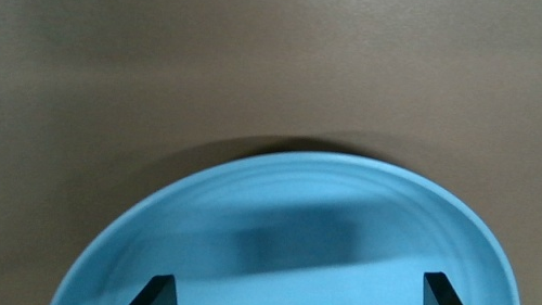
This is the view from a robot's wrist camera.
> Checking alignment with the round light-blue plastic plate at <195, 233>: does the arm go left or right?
left
